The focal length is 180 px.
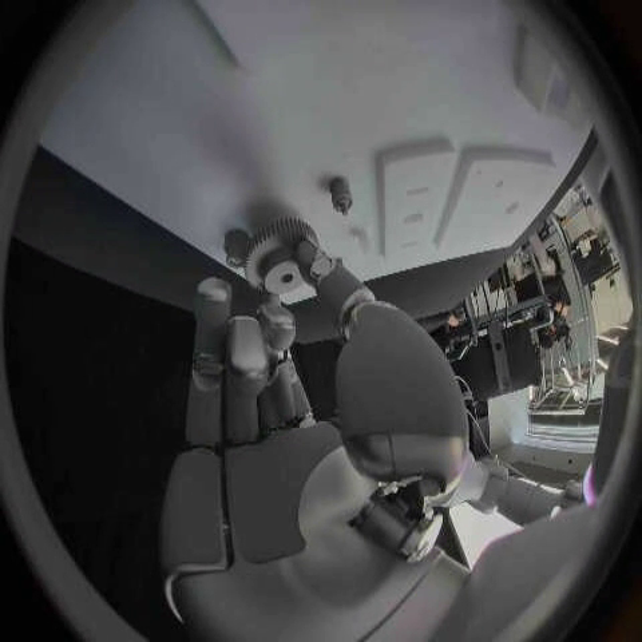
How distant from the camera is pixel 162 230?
11.1cm

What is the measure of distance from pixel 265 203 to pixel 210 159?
4.6 centimetres

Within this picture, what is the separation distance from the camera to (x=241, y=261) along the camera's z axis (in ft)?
0.453

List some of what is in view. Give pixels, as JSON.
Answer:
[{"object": "gear", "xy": [278, 256]}]

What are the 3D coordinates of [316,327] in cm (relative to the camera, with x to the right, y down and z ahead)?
(0.2, 1.5, 50.4)

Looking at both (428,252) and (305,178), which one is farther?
(428,252)

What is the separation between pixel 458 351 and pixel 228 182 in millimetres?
1302

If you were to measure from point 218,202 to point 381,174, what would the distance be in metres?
0.111

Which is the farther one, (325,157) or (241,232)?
(241,232)

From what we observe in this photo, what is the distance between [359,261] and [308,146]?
0.455 feet

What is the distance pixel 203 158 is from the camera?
7.4 centimetres

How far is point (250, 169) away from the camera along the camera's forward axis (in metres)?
0.089

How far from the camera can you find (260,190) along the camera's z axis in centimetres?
10.4

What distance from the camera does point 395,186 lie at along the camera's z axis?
0.342ft

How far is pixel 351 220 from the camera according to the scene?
0.143m

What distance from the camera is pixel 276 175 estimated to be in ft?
0.319

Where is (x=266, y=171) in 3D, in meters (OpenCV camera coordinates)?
(-0.030, -0.073, 0.093)

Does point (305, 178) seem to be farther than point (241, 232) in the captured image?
No
